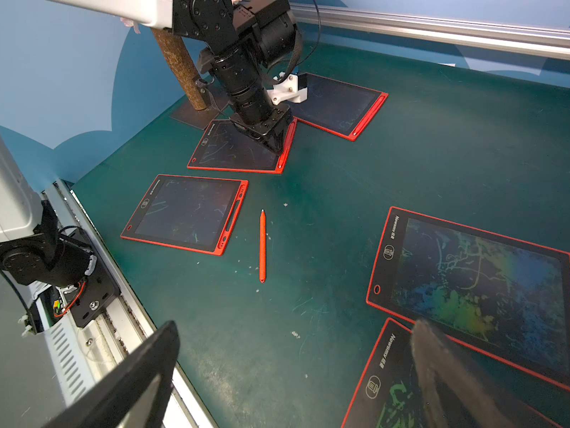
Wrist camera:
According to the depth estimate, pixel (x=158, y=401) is 0.088 metres from the camera.
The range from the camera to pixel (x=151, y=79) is 0.609 metres.
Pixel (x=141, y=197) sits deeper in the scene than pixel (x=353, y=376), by 0.229 metres.
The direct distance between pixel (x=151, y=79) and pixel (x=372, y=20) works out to 0.558 metres.
